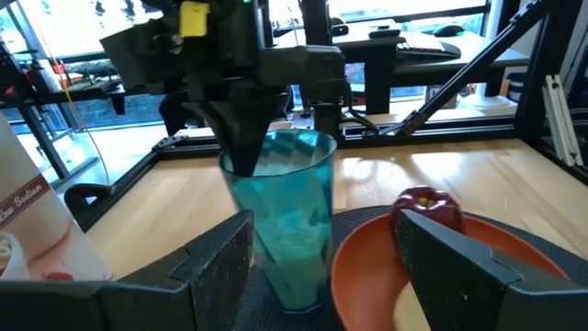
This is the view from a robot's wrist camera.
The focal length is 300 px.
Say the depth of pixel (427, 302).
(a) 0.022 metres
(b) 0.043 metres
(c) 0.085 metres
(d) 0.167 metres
(c)
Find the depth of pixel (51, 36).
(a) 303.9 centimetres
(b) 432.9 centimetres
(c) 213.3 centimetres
(a)
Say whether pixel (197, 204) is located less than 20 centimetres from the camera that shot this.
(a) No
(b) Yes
(a)
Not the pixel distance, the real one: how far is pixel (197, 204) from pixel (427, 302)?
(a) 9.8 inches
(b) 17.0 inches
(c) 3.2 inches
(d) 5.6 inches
(b)
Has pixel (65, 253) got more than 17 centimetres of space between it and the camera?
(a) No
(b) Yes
(b)
